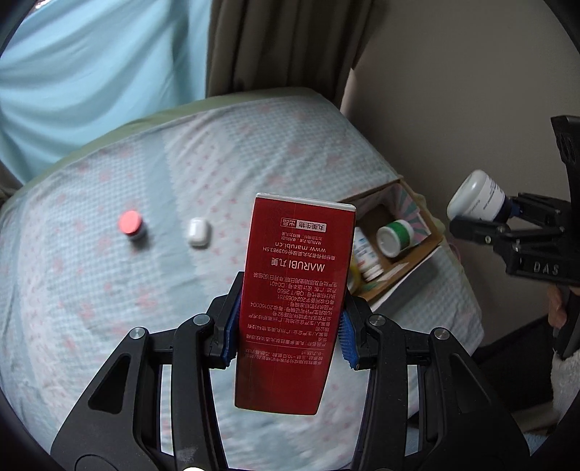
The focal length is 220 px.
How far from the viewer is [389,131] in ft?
2.456

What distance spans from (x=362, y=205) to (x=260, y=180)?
0.232 m

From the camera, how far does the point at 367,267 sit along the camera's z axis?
0.400m

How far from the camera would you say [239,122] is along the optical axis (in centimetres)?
59.2

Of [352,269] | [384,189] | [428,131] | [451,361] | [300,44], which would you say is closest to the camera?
[451,361]

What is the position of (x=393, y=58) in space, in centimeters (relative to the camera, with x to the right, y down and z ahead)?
(36.2, -57.6, 56.8)

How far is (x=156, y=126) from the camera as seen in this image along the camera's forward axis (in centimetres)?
52.7

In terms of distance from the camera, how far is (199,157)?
0.512 meters

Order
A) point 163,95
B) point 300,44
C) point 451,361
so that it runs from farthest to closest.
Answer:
point 163,95, point 300,44, point 451,361

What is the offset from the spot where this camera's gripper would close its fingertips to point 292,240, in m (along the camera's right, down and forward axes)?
(0.001, -0.028, -0.046)

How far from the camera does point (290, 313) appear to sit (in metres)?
0.082

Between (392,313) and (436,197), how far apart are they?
49.1 centimetres

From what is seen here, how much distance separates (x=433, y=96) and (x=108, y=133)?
3.490 feet

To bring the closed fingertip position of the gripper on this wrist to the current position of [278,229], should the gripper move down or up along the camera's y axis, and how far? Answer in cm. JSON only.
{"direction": "up", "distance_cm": 3.2}

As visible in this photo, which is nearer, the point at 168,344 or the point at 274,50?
the point at 168,344

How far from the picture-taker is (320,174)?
0.542 meters

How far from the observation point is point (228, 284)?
1.274ft

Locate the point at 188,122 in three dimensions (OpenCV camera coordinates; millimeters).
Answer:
(-298, -287, 555)

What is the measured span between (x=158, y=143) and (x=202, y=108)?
184 mm

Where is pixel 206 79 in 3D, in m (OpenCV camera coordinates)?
(-0.305, -0.512, 0.648)

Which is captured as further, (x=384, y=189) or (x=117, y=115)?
(x=117, y=115)

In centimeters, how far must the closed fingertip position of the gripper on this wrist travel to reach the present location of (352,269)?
25.4

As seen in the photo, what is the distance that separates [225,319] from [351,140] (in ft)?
2.154

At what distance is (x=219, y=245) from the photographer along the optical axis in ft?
1.381

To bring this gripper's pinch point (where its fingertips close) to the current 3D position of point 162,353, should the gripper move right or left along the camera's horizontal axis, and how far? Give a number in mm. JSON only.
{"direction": "left", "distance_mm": 47}

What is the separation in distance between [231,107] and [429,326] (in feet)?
2.609

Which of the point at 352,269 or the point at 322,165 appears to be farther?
the point at 322,165
